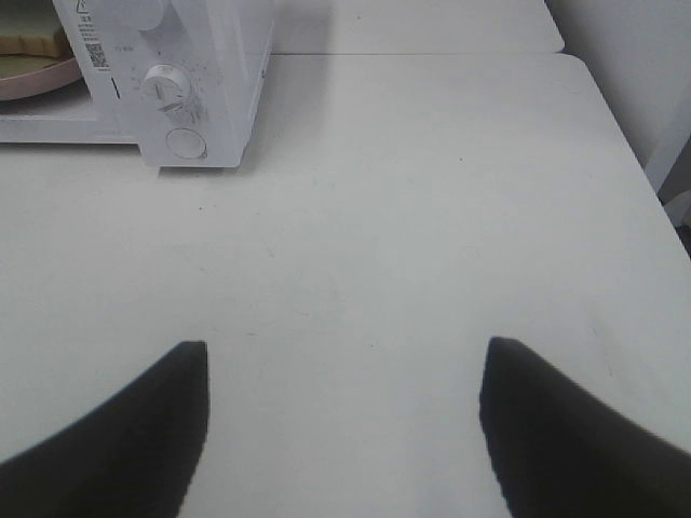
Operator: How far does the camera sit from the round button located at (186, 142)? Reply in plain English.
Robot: 20.0 inches, roughly.
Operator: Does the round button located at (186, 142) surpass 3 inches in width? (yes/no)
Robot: no
